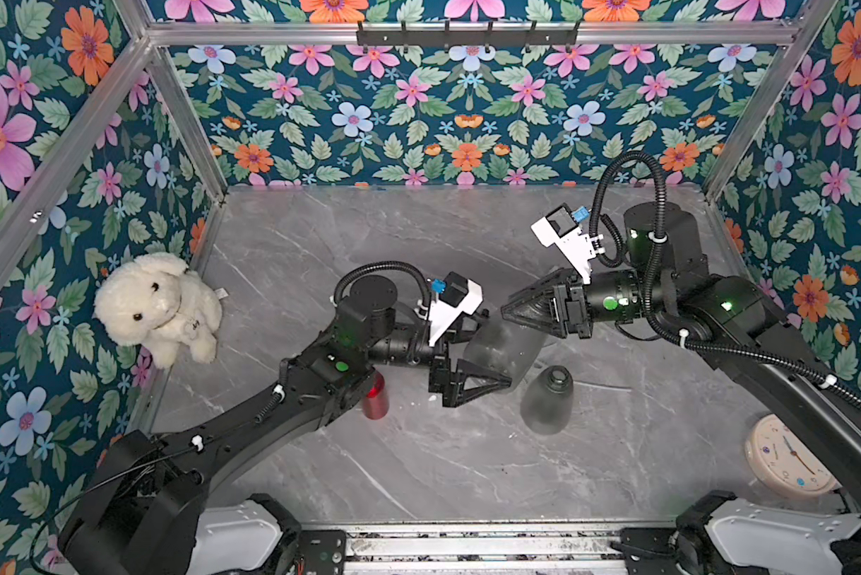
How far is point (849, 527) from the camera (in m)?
0.495
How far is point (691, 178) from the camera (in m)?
1.250
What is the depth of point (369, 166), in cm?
121.3
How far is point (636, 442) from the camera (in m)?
0.864
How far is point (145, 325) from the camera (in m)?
0.841
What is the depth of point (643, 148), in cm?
119.0
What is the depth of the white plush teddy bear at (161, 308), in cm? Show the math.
True size ≈ 22.4 cm
Edges: (106, 271), (216, 345)
Size in the image = √((216 − 106)² + (345 − 271)²) = 133 px
Focal length ≈ 520 px
Depth = focal length × true size / size in the image = 520 × 22.4 / 133 = 87.6 cm
